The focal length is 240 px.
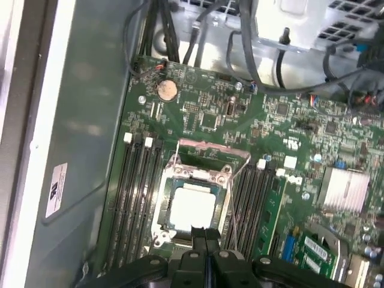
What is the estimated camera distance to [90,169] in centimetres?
19.1

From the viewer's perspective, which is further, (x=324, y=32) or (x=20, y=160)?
(x=324, y=32)

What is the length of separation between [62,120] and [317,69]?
10.45 inches

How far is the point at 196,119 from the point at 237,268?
0.173 metres

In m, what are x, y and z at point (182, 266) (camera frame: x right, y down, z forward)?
(-0.004, 0.050, 0.100)

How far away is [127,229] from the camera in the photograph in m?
0.254

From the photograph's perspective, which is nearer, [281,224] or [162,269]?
[162,269]

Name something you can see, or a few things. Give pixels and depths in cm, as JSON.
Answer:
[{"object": "finned silver heatsink", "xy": [345, 189], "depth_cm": 25.6}, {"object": "cpu", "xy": [192, 207], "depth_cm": 24.9}, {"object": "socket", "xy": [223, 174], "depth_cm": 25.2}, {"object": "green motherboard", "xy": [210, 114], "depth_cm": 25.2}, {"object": "round coin battery", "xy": [167, 90], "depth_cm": 24.1}]

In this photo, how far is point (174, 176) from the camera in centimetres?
25.0

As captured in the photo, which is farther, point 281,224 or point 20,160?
point 281,224

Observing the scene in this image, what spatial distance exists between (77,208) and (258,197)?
0.176m

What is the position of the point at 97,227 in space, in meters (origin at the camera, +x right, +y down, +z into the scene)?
(-0.100, 0.086, 0.253)

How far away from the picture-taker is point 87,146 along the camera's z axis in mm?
174

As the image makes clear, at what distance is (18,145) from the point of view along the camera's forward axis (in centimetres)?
9.7

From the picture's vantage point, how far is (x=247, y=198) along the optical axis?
25.5cm

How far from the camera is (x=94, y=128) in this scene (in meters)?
0.180

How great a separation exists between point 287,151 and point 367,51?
0.374 feet

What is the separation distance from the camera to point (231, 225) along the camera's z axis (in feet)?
0.854
